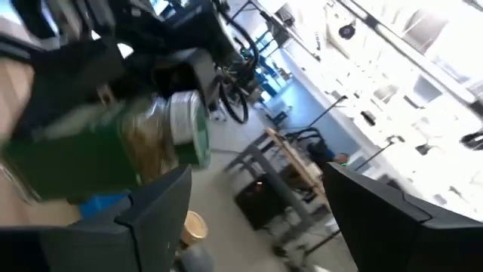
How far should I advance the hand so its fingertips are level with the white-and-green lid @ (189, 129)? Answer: Around 0.020 metres forward.
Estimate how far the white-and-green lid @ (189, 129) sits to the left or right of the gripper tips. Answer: Best guess: 0.036 metres left.
